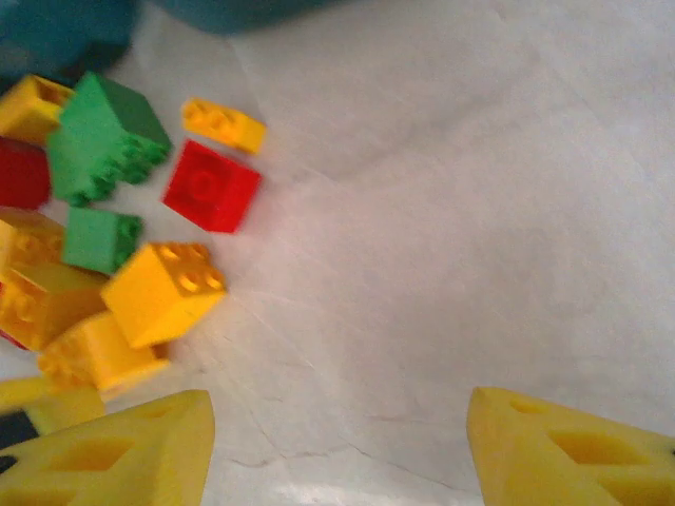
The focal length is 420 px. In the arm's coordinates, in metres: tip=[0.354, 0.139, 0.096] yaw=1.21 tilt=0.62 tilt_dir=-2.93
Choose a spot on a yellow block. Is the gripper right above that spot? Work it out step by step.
Yellow block: pixel (32, 105)
Going straight down, the gripper lands at: (411, 350)
Offset right in the image ≈ -0.185 m
Offset up in the image ≈ 0.120 m
Image right, in the arm's axes = (cos(yaw), sin(yaw)) = (cos(1.21), sin(1.21)) = (0.353, 0.936)
Image up, in the arm's axes = (-sin(yaw), cos(yaw)) = (-0.936, 0.353)
Move = offset right · image right + offset up · image up = -0.185 · (0.353, 0.936) + 0.120 · (-0.936, 0.353) = (-0.178, -0.131) m
Goal = tip + move = (0.354, 0.139) + (-0.178, -0.131) = (0.176, 0.008) m
Distance to move = √((-0.178)² + (-0.131)²) = 0.221 m
Lined up (within 0.02 m)? 0.221 ≥ 0.02, so no
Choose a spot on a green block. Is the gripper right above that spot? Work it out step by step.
Green block: pixel (101, 237)
Going straight down, the gripper lands at: (411, 350)
Offset right in the image ≈ -0.155 m
Offset up in the image ≈ 0.052 m
Image right, in the arm's axes = (cos(yaw), sin(yaw)) = (cos(1.21), sin(1.21)) = (0.353, 0.936)
Image up, in the arm's axes = (-sin(yaw), cos(yaw)) = (-0.936, 0.353)
Move = offset right · image right + offset up · image up = -0.155 · (0.353, 0.936) + 0.052 · (-0.936, 0.353) = (-0.103, -0.127) m
Goal = tip + move = (0.354, 0.139) + (-0.103, -0.127) = (0.251, 0.012) m
Distance to move = √((-0.103)² + (-0.127)²) = 0.164 m
Lined up (within 0.02 m)? 0.164 ≥ 0.02, so no
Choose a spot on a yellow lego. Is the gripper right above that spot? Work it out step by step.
Yellow lego: pixel (167, 287)
Going straight down, the gripper lands at: (411, 350)
Offset right in the image ≈ -0.097 m
Offset up in the image ≈ 0.027 m
Image right, in the arm's axes = (cos(yaw), sin(yaw)) = (cos(1.21), sin(1.21)) = (0.353, 0.936)
Image up, in the arm's axes = (-sin(yaw), cos(yaw)) = (-0.936, 0.353)
Move = offset right · image right + offset up · image up = -0.097 · (0.353, 0.936) + 0.027 · (-0.936, 0.353) = (-0.060, -0.081) m
Goal = tip + move = (0.354, 0.139) + (-0.060, -0.081) = (0.294, 0.058) m
Distance to move = √((-0.060)² + (-0.081)²) = 0.101 m
Lined up (within 0.02 m)? 0.101 ≥ 0.02, so no
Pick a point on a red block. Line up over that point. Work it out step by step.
Red block: pixel (212, 189)
Going straight down, the gripper lands at: (411, 350)
Offset right in the image ≈ -0.079 m
Offset up in the image ≈ 0.068 m
Image right, in the arm's axes = (cos(yaw), sin(yaw)) = (cos(1.21), sin(1.21)) = (0.353, 0.936)
Image up, in the arm's axes = (-sin(yaw), cos(yaw)) = (-0.936, 0.353)
Move = offset right · image right + offset up · image up = -0.079 · (0.353, 0.936) + 0.068 · (-0.936, 0.353) = (-0.092, -0.050) m
Goal = tip + move = (0.354, 0.139) + (-0.092, -0.050) = (0.262, 0.089) m
Distance to move = √((-0.092)² + (-0.050)²) = 0.105 m
Lined up to begin with (within 0.02 m)? 0.105 ≥ 0.02, so no
